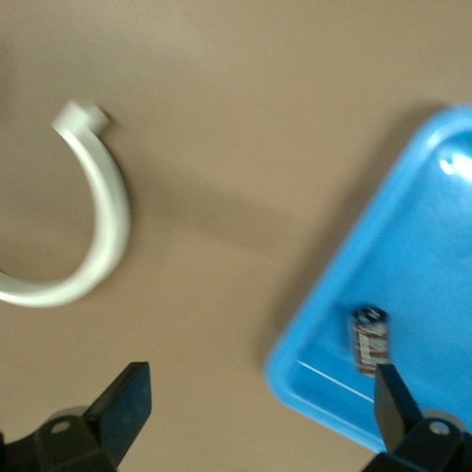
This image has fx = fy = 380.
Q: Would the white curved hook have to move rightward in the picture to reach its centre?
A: Yes
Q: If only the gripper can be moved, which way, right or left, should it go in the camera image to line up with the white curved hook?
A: Left
